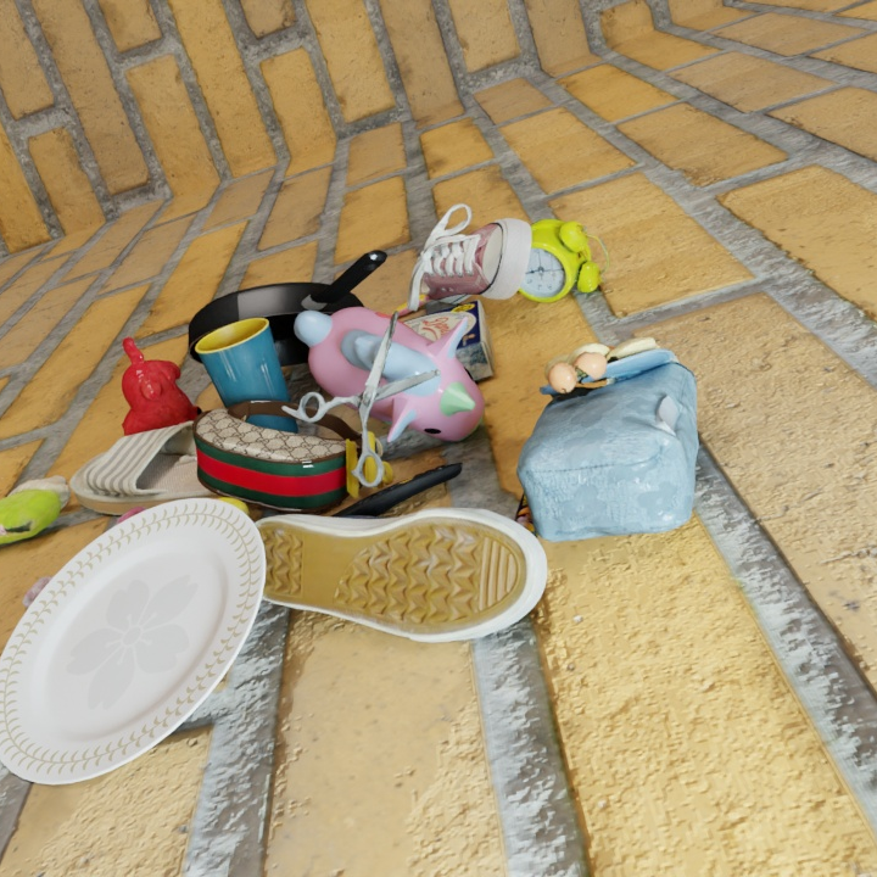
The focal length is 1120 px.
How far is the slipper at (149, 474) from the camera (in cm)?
111.0
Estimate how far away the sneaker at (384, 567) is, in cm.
77.3
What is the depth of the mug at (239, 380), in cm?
113.0
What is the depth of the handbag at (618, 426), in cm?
79.2
